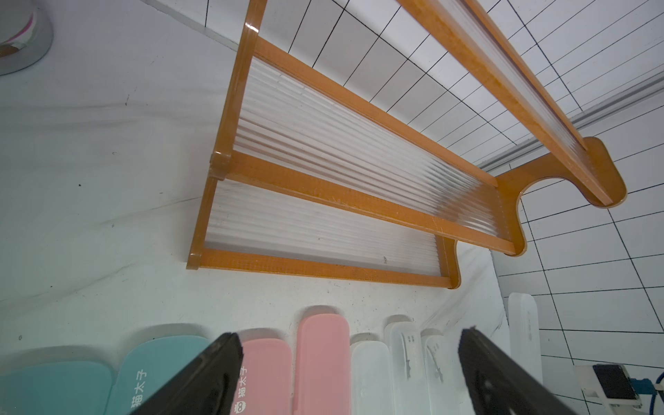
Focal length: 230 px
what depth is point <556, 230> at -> Its depth is about 63.0 centimeters.
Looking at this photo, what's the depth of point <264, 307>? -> Close to 29.7 centimeters.
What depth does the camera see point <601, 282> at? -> Somewhere near 54.9 centimeters.
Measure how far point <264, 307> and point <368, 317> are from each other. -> It's about 17.6 centimeters.
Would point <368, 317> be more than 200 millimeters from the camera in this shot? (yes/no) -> Yes.
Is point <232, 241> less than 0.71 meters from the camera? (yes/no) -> Yes.
